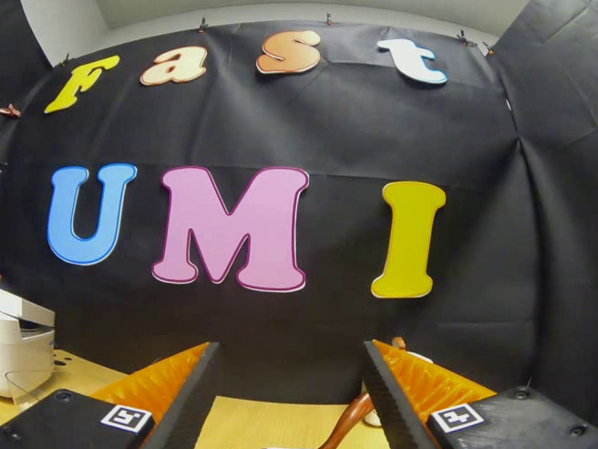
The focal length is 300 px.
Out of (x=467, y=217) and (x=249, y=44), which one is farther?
(x=249, y=44)

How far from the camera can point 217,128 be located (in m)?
0.718

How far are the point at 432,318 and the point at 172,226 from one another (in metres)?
0.669

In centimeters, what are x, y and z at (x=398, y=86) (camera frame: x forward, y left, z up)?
(74.5, -30.0, 46.3)

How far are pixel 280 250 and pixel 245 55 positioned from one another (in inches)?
29.12

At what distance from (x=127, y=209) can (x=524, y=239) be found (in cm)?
105.1

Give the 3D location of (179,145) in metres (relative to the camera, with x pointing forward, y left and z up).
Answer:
(0.704, 0.317, 0.237)

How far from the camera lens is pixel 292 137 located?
0.709 m

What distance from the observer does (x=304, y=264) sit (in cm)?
64.2

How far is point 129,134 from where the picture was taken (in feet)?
2.342

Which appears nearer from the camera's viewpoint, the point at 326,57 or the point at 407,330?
the point at 407,330

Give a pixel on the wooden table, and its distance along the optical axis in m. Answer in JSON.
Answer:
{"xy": [238, 439], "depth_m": 0.386}

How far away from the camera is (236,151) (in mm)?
697

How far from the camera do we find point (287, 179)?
0.674 meters

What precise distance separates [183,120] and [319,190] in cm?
44.8

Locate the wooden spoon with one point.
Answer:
(330, 448)

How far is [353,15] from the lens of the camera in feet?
4.523

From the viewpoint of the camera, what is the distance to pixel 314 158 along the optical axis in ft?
2.262

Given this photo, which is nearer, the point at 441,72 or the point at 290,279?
the point at 290,279

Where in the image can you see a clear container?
[29,382]
